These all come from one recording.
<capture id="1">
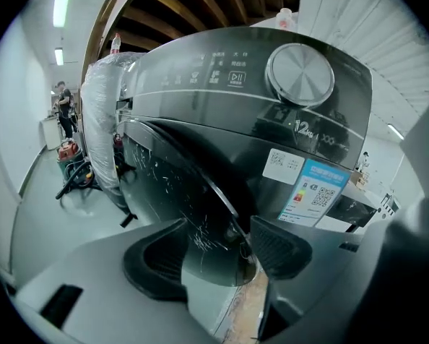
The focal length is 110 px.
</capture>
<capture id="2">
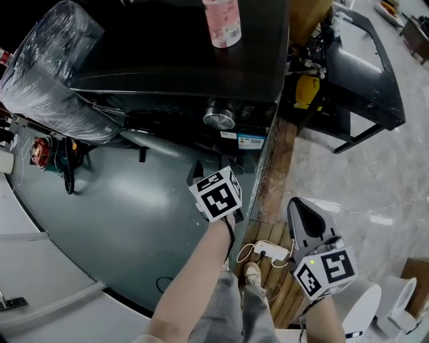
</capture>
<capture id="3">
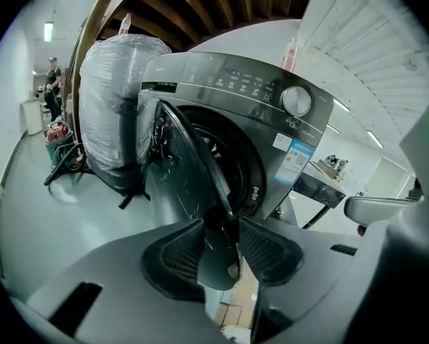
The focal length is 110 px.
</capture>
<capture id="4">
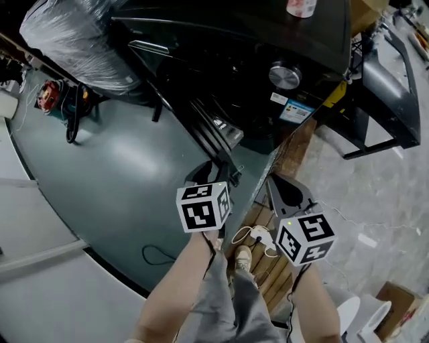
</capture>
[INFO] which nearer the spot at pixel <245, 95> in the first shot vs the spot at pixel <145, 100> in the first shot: the spot at pixel <245, 95> in the first shot
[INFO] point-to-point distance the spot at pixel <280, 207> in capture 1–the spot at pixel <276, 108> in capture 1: 118 millimeters
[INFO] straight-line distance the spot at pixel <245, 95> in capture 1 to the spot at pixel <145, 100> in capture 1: 182 millimeters
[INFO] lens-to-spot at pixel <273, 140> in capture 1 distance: 105 millimeters
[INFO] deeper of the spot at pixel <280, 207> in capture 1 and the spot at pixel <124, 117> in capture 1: the spot at pixel <124, 117> in capture 1
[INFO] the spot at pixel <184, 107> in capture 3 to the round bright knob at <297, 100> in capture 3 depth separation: 97 millimeters
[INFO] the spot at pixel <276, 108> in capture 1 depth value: 90 millimeters
